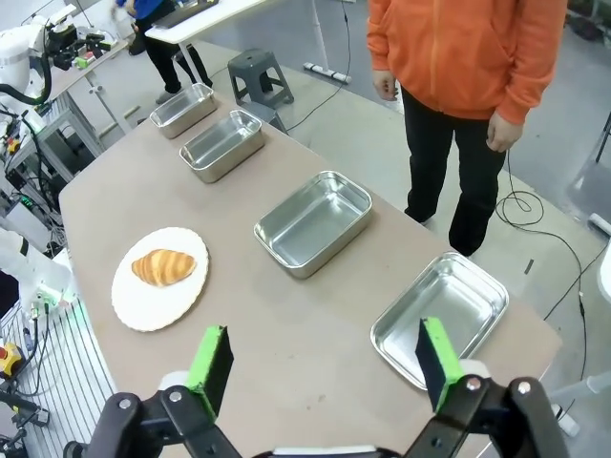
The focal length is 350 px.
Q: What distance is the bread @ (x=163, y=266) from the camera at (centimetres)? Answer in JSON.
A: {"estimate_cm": 59.3}
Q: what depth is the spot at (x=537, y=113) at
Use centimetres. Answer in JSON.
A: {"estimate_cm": 183.8}
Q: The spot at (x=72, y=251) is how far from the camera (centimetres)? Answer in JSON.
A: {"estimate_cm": 74.1}
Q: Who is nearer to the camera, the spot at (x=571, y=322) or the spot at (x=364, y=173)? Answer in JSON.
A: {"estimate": "spot at (x=571, y=322)"}
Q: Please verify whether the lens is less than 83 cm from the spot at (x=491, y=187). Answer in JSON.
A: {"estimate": false}
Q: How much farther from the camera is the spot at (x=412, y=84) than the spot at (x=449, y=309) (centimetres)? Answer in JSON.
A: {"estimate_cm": 33.3}
